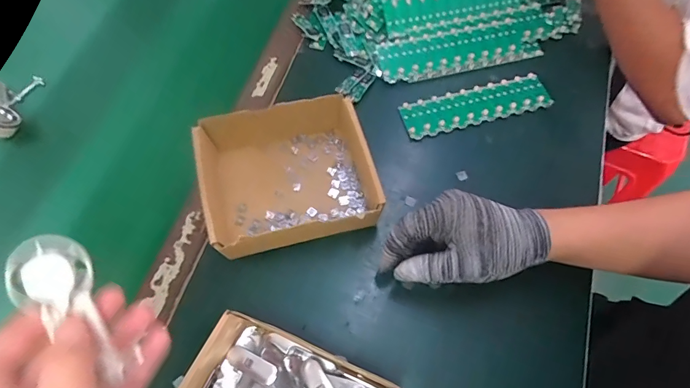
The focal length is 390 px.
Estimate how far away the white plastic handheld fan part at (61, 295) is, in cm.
23.2
